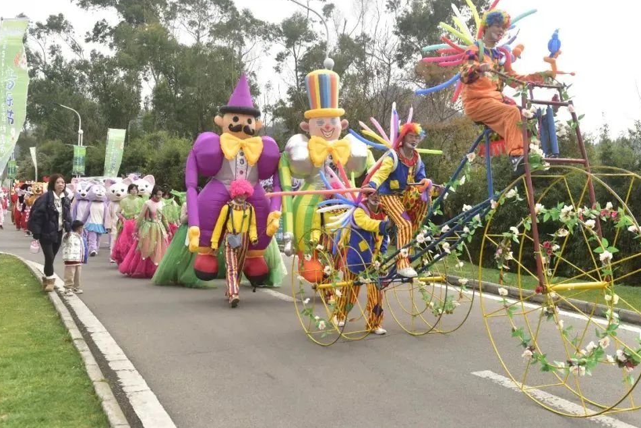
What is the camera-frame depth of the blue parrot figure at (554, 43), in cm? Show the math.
Edge pixels: (555, 29), (555, 56)
Real size parallel to the image plane ≈ 19.0 cm
Size in the image = 56 - 29 = 27 px
Focal length ≈ 640 px
Depth = focal length × real size / size in the image = 640 × 19.0 / 27 = 450.4 cm
